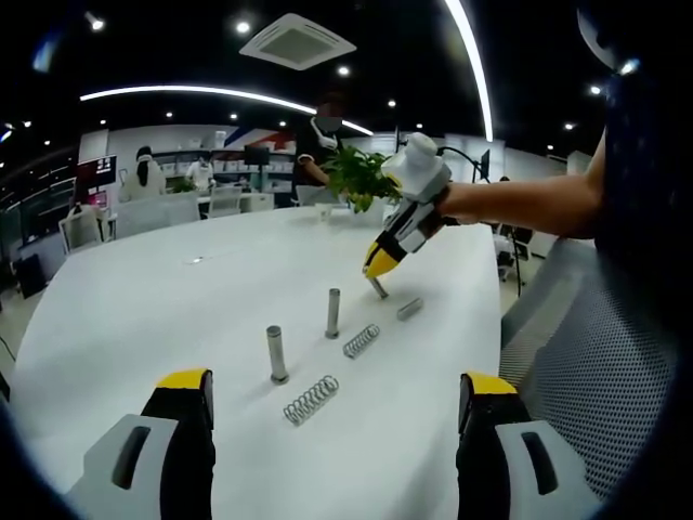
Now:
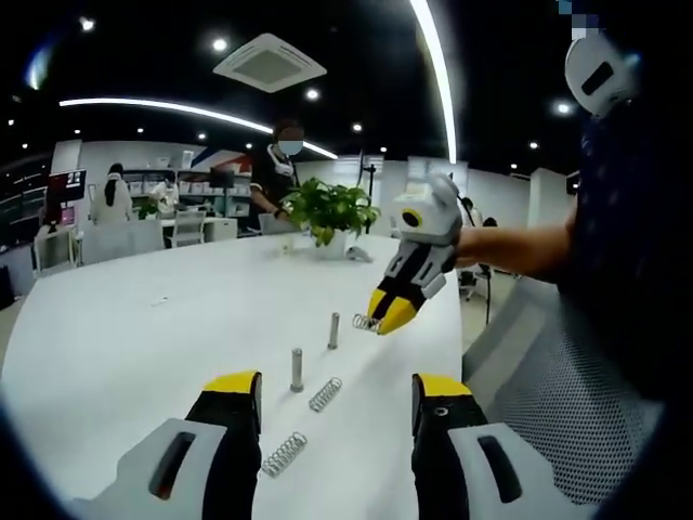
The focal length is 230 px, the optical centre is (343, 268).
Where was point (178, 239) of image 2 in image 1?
[214, 215]
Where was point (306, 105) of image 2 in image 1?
[339, 81]
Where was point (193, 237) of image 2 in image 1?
[229, 212]
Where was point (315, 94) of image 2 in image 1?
[346, 70]
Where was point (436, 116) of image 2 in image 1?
[470, 93]
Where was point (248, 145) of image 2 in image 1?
[282, 123]
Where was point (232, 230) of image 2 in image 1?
[268, 204]
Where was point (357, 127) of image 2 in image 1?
[392, 103]
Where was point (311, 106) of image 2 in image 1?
[343, 82]
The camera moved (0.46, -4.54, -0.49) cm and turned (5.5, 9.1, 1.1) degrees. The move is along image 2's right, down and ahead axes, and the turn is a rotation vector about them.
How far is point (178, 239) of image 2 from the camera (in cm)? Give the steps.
Match in image 1: (214, 215)
Lens distortion: too large to triangulate
Depth ≈ 221.8 cm
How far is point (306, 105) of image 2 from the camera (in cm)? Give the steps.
Match in image 1: (339, 81)
Lens distortion: too large to triangulate
Depth ≈ 311.1 cm
